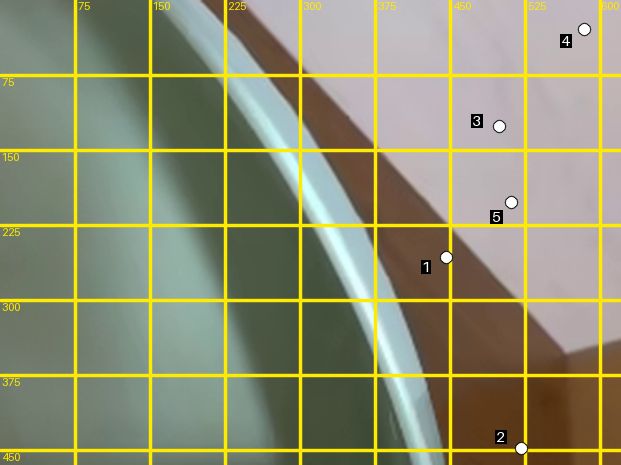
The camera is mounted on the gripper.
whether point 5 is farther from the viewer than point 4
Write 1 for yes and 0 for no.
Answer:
1
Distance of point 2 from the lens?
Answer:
30.4 inches
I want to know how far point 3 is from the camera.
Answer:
27.9 inches
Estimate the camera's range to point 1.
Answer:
30.9 inches
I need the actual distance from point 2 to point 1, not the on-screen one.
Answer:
7.9 inches
